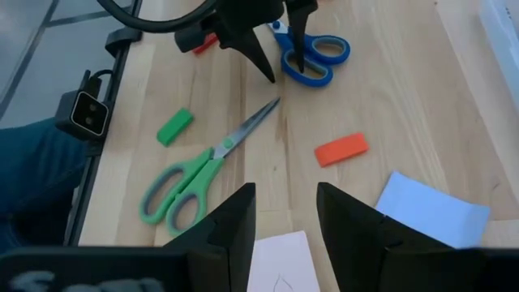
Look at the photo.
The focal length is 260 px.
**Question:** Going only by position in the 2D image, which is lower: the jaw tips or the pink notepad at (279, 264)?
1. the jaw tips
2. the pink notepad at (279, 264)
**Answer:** 2

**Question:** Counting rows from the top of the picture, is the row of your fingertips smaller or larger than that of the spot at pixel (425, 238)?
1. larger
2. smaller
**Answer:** 2

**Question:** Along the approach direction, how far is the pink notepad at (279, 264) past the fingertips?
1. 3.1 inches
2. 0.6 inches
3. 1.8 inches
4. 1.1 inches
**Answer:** 1

